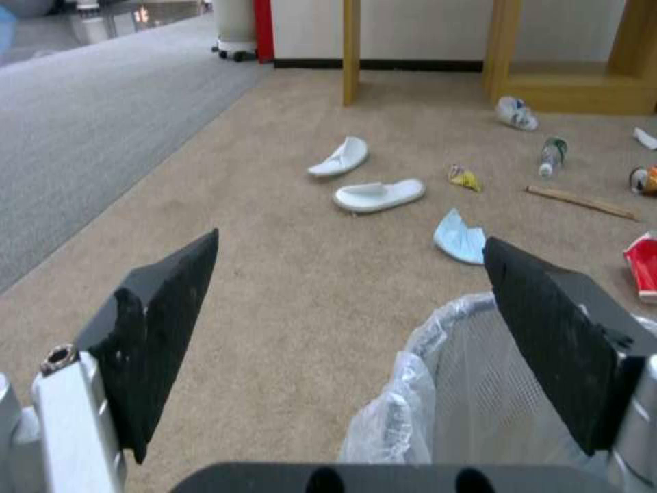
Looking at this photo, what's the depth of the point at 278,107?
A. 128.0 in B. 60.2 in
B. 60.2 in

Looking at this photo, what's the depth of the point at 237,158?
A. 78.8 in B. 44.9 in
B. 44.9 in

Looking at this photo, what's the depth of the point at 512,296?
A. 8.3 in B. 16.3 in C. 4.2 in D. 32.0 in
C. 4.2 in

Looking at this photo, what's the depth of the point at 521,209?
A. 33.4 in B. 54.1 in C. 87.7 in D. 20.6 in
A. 33.4 in

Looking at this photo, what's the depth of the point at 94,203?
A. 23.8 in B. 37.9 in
B. 37.9 in

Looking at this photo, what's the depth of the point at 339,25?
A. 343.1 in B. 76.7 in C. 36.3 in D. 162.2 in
B. 76.7 in

